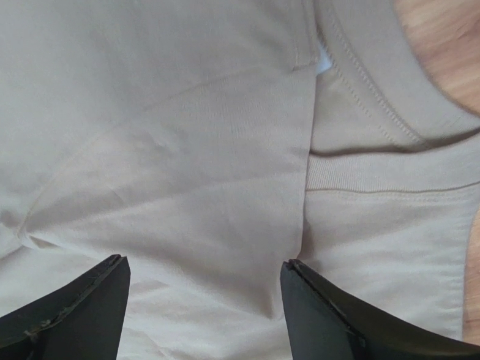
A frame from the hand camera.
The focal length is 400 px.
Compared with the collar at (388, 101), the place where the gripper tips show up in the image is lower.
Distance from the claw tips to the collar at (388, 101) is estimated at 11.6 cm.
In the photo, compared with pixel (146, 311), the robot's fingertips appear higher.
